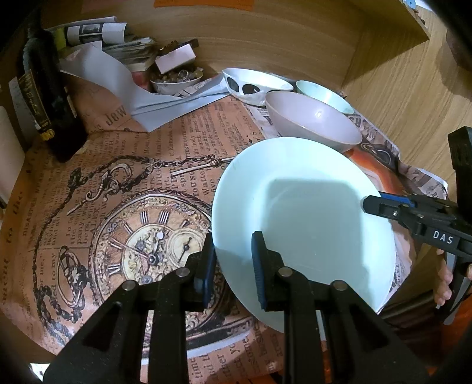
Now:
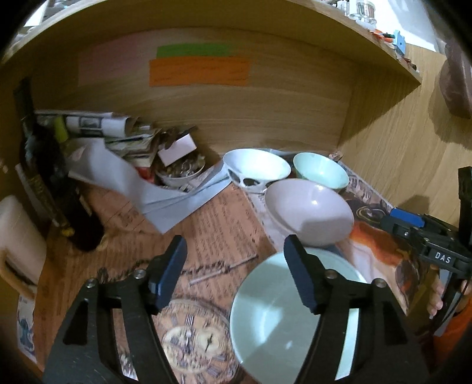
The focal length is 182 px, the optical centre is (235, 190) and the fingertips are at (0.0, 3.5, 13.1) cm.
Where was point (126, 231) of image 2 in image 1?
[109, 130]
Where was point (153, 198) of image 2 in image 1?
[144, 102]
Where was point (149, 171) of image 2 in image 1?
[143, 76]
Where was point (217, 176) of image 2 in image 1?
[215, 89]
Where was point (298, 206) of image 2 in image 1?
[301, 115]
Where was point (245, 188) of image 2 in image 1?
[244, 97]
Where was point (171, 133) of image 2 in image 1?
[171, 45]
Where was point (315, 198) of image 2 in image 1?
[319, 114]
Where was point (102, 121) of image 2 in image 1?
[103, 25]
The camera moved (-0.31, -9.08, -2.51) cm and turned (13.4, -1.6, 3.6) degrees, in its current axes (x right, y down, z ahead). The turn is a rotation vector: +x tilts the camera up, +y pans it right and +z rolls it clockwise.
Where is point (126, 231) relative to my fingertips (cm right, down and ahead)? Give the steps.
Match in image 1: (109, 130)
Lens distortion: too large to triangulate
Depth ≈ 25.2 cm
Right of the camera ≈ -17.8 cm
Down from the camera ≈ 6.7 cm
Offset = (right, down, depth) − fingertips = (-17.8, 6.7, 25.2) − (0.0, 3.5, 13.1) = (-17.8, 3.2, 12.1) cm
Would closing now pinch that exact spot? no
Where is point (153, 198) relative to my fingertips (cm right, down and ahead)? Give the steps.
Match in image 1: (144, 102)
Lens distortion: too large to triangulate
Depth ≈ 31.2 cm
Right of the camera ≈ -15.1 cm
Down from the camera ≈ 1.4 cm
Offset = (right, down, depth) − fingertips = (-15.1, 1.4, 31.2) − (0.0, 3.5, 13.1) = (-15.1, -2.1, 18.1) cm
Would closing now pinch that exact spot? no
